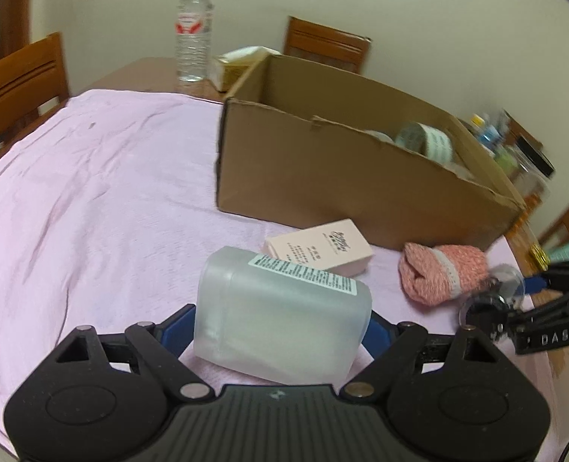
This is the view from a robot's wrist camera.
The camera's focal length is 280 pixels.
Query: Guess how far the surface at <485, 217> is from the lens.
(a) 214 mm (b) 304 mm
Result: a
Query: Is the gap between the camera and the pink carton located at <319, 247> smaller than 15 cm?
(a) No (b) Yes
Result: a
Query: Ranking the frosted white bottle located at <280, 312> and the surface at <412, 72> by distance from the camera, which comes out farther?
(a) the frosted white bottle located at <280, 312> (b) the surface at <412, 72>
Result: b
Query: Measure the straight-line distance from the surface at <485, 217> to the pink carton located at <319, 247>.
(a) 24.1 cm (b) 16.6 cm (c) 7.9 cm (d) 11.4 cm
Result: b
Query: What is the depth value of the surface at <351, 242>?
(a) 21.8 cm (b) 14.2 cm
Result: a
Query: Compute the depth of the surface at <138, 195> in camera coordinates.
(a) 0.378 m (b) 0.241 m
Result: b
